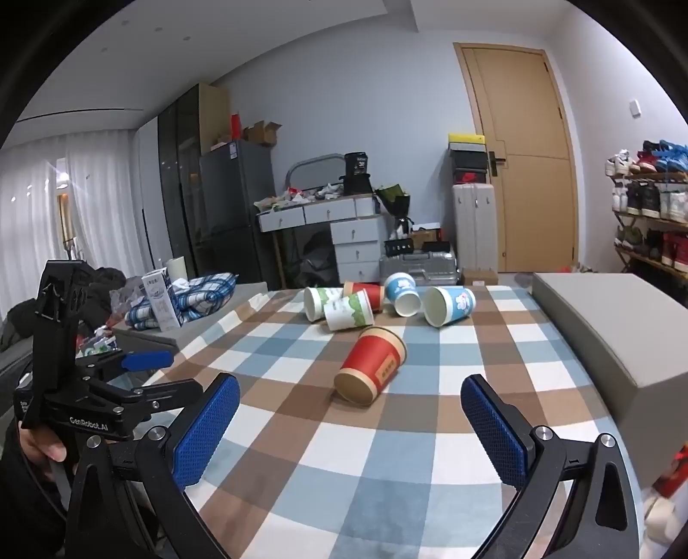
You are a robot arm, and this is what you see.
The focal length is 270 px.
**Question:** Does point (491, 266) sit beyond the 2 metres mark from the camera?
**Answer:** Nope

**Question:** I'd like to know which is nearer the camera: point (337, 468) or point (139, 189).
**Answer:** point (337, 468)

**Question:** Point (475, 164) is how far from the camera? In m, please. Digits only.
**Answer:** 1.5

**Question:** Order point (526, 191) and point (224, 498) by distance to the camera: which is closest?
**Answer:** point (224, 498)

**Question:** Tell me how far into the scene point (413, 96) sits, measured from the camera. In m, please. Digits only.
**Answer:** 1.7

